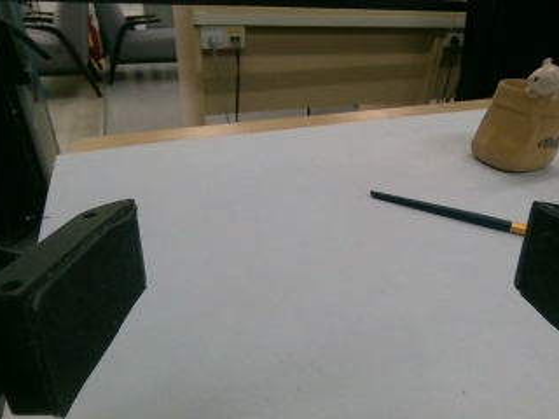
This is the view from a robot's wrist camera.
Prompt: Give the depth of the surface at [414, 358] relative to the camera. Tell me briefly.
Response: In this image, the depth of the surface at [414, 358] is roughly 18.4 centimetres.

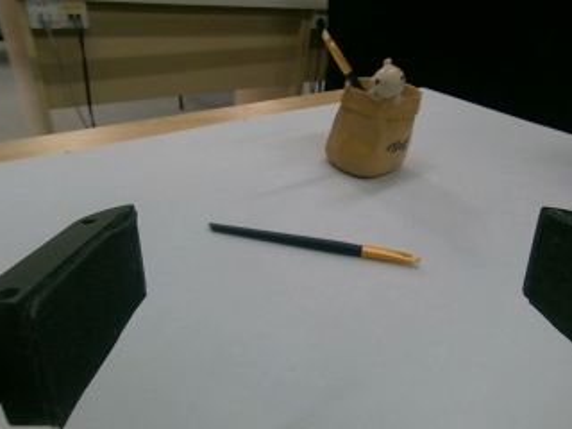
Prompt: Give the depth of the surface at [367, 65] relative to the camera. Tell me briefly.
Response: In this image, the depth of the surface at [367, 65] is roughly 140.6 centimetres.

